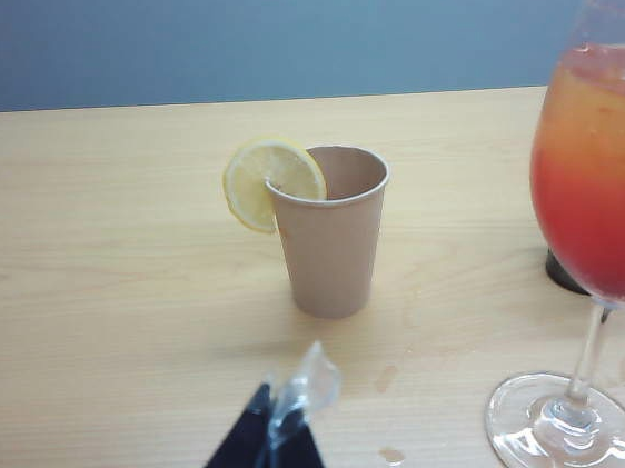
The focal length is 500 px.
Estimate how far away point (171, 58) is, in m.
0.68
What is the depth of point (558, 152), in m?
0.16
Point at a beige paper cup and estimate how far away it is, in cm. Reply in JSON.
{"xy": [330, 234], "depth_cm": 28.1}
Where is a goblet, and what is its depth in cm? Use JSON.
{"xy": [604, 191], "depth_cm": 15.1}
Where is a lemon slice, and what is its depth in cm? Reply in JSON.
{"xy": [264, 182], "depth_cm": 29.1}
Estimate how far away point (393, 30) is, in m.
0.67
